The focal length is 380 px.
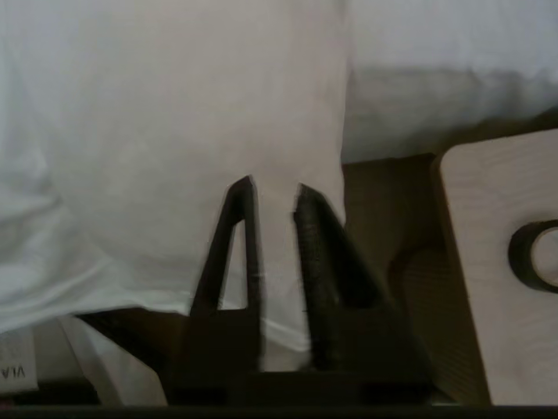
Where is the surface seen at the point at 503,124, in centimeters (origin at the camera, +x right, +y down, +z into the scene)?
(21.3, -8.1, 37.6)

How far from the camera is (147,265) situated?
231 millimetres

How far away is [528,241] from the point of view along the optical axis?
0.991 ft

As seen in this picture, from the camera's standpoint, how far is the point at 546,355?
1.023 ft

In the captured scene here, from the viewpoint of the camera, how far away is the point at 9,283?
0.270m

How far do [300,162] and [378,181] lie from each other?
2.162ft

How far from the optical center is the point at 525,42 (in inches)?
11.41

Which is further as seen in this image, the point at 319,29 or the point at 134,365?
the point at 134,365

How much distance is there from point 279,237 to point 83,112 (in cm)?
11.3

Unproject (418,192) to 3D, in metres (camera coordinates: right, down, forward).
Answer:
(0.293, -0.035, 0.825)

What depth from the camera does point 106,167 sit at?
0.178 m

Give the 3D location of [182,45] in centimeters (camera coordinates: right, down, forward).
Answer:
(-4.1, -6.9, 15.6)

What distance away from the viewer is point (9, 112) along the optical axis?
6.78 inches

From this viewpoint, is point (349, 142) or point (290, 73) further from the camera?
point (349, 142)

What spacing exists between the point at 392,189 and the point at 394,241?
11.1cm

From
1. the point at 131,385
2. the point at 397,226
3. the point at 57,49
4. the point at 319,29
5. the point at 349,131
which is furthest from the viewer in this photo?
the point at 397,226

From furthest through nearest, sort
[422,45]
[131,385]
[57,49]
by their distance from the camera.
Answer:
[131,385] → [422,45] → [57,49]

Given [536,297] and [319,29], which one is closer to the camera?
[319,29]

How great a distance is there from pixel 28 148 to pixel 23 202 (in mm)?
48

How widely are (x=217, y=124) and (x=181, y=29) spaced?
0.137ft

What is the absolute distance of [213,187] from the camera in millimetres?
182

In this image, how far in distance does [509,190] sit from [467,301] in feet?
0.321

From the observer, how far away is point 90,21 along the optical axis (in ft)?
0.481
